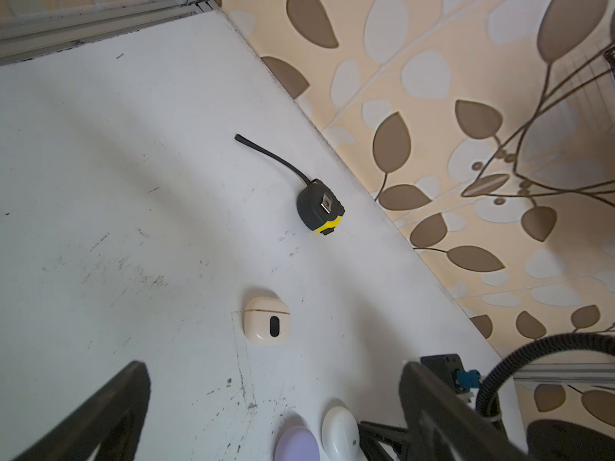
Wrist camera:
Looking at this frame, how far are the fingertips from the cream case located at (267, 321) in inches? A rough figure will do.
7 inches.
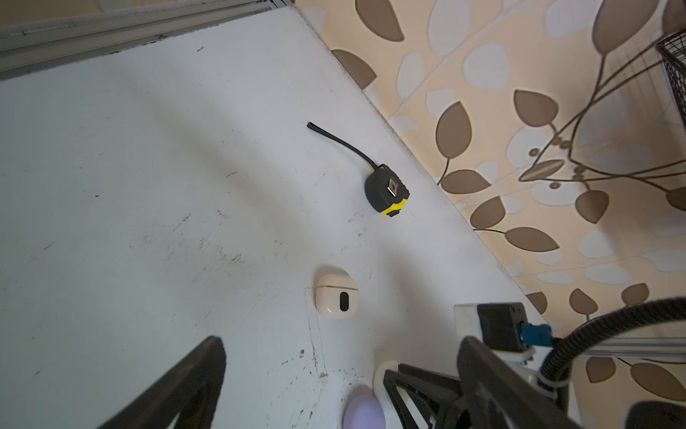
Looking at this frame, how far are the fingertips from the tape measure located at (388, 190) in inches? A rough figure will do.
12 inches.
